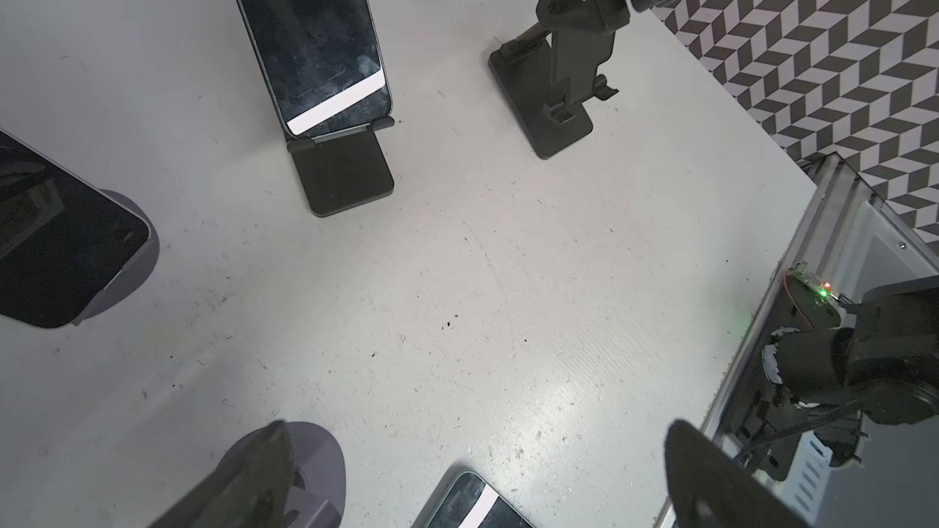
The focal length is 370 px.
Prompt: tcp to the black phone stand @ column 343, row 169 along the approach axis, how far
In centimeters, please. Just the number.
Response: 23.8

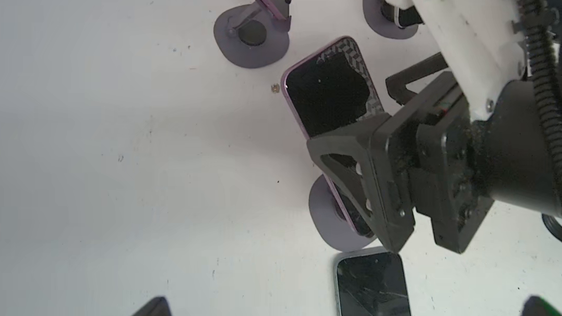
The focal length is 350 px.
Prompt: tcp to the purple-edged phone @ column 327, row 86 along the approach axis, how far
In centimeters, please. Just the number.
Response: 19.1

